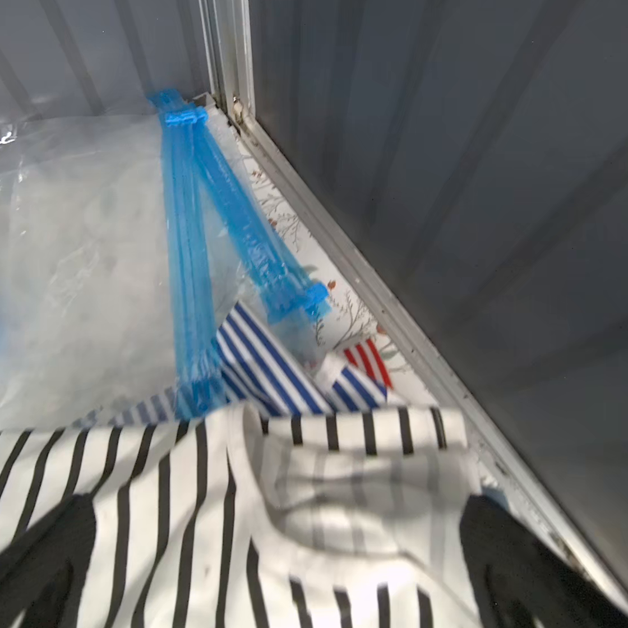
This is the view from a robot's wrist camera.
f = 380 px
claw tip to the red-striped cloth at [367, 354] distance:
20 cm.
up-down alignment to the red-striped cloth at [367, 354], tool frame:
Down 7 cm.
